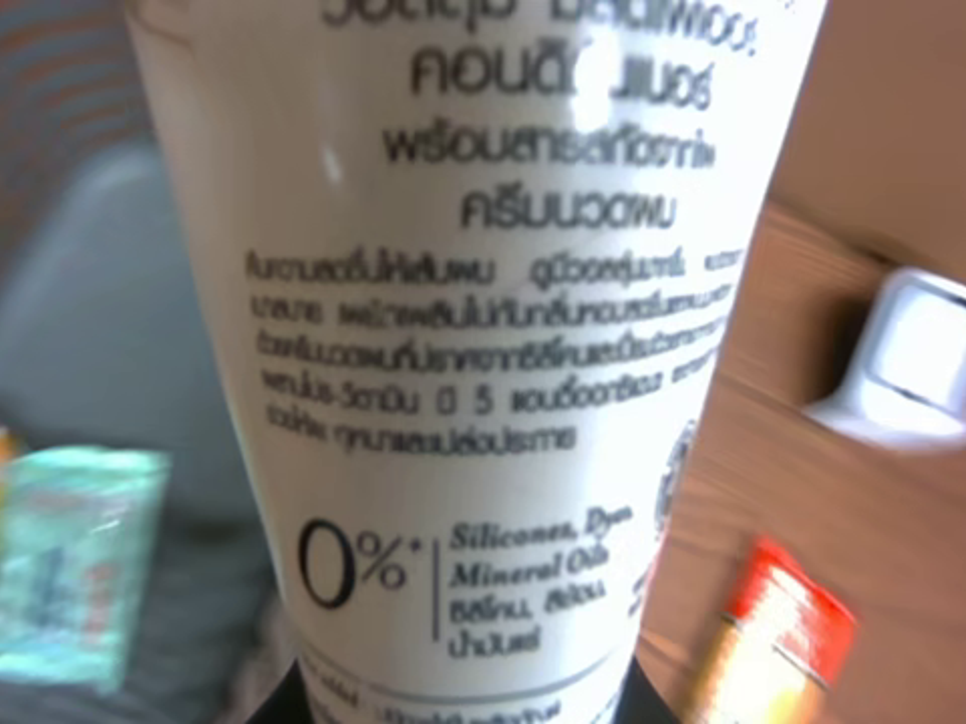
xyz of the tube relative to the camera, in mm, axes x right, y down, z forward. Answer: (1, -12, 41)
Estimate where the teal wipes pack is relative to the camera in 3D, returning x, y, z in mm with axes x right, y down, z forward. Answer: (-213, 80, 375)
